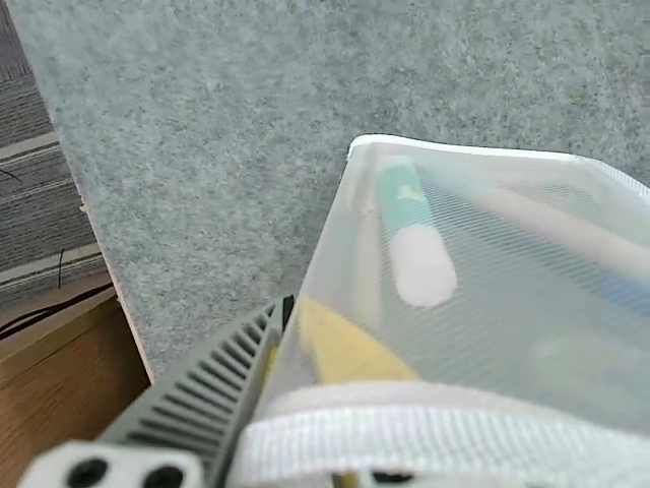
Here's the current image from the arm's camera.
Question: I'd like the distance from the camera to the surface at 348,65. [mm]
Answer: Depth: 243 mm.

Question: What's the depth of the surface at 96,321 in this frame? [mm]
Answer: Roughly 413 mm from the viewpoint.

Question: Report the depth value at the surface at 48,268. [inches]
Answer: It's roughly 43.3 in from the lens.

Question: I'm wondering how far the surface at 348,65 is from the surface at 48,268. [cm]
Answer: About 108.6 cm apart.

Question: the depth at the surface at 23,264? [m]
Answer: 1.098 m from the camera.

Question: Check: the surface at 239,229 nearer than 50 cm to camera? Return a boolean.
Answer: True

